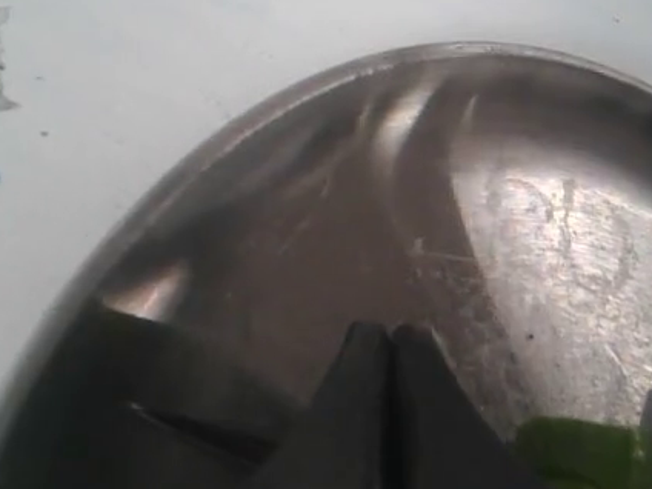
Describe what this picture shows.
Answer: A close view from above shows a round, shiny metal dish with scratches on a pale surface, with dark gripper fingers at the bottom and part of a green object at the lower right.
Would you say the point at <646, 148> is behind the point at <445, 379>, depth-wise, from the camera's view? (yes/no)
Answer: yes
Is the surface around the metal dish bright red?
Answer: No, the surface around it is white.
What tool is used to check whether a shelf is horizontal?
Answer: A spirit level
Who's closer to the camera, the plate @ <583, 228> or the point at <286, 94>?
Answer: point at <286, 94>
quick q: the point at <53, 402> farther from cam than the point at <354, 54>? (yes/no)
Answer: no
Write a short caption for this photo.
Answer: A shiny, scratched metal dish sits on a white surface beneath a dark gripper.
